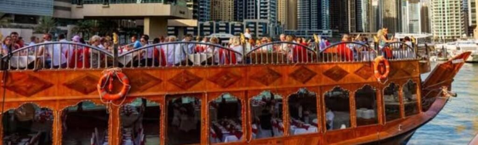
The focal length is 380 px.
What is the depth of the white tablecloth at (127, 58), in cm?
651.2
